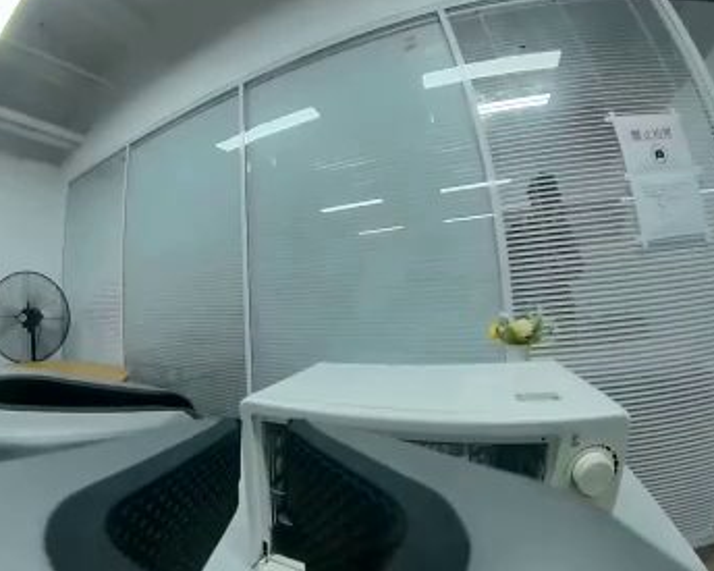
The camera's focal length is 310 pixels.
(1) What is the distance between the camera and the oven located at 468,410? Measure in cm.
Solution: It's roughly 32.8 cm from the lens.
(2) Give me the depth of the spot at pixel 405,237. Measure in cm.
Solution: Somewhere near 124.3 cm.
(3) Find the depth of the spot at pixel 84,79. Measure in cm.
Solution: It's 182.8 cm away.
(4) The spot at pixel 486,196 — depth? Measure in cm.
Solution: 115.5 cm, roughly.
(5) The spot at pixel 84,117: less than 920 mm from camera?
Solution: no
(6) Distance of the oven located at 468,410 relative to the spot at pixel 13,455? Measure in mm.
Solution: Around 359 mm.
